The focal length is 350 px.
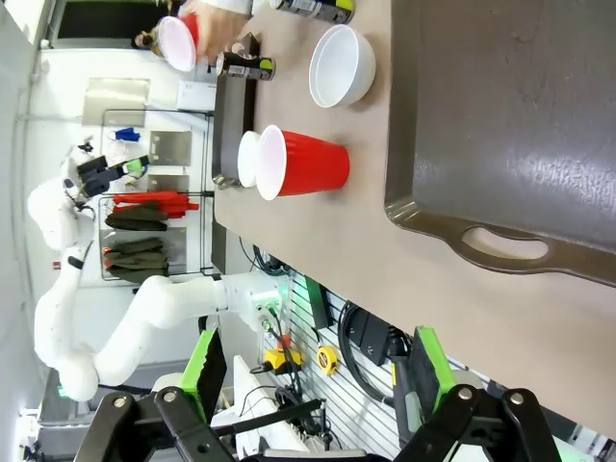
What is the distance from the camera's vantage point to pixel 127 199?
389.3 centimetres

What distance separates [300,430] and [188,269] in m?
3.902

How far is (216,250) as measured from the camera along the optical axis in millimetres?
4524

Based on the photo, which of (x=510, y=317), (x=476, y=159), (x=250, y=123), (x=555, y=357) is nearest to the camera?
(x=555, y=357)

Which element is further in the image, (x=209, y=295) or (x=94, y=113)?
(x=94, y=113)

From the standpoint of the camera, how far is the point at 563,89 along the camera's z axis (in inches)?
8.05

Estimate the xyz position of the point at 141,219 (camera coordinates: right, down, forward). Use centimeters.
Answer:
(-207.2, -23.2, 399.3)

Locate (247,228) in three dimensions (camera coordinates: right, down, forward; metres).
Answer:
(-0.149, -0.024, 0.840)

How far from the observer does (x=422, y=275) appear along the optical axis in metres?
0.365

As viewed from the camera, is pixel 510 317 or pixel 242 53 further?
pixel 242 53

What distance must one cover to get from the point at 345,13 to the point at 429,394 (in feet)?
1.635

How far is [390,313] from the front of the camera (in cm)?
41.1

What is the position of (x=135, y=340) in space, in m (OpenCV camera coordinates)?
(-0.462, 0.270, 0.824)

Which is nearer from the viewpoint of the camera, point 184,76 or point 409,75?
point 409,75

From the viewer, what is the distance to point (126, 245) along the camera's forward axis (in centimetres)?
409.1

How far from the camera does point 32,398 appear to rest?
9.823 ft

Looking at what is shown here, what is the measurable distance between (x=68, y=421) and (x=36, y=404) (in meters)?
0.645

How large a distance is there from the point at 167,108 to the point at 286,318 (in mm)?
4023

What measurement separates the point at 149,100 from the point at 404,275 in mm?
4539

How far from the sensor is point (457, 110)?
0.303 m

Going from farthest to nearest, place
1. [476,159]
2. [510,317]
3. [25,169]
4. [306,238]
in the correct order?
1. [25,169]
2. [306,238]
3. [476,159]
4. [510,317]

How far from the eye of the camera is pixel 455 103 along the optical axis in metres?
0.304

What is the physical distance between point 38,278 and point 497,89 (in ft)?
16.332
